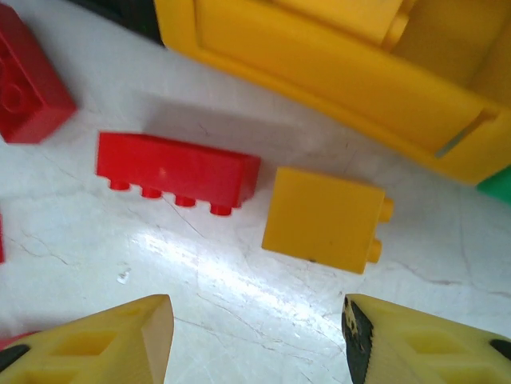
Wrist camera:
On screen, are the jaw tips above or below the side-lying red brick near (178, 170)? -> Below
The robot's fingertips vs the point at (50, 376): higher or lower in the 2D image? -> Higher
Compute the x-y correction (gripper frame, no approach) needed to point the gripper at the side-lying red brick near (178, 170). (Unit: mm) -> Left by 31 mm and up by 26 mm
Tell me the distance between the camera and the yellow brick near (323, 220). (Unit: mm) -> 113 mm
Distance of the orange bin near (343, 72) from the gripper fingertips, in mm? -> 76 mm
